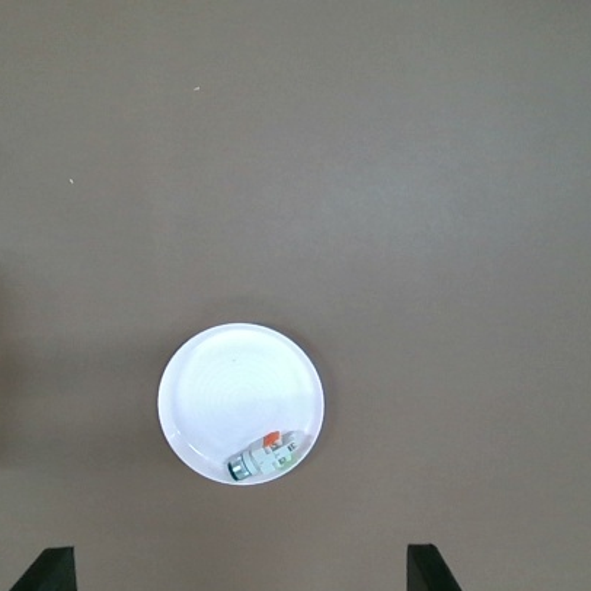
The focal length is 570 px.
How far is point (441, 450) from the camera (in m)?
0.65
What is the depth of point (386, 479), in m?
0.65
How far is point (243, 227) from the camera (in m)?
0.61
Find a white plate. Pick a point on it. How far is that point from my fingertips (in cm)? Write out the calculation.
Where the fingertips would meet: at (241, 556), depth ≈ 16.4 cm
White plate: at (238, 385), depth ≈ 63.8 cm
Ahead = object depth - fingertip depth = 63.8 - 16.4 = 47.4 cm
Right of the fingertips ≈ -3.5 cm
Down from the fingertips ≈ -2.2 cm
Straight-line distance = sqrt(ahead^2 + right^2 + down^2) = sqrt(47.4^2 + (-3.5)^2 + (-2.2)^2) = 47.6 cm
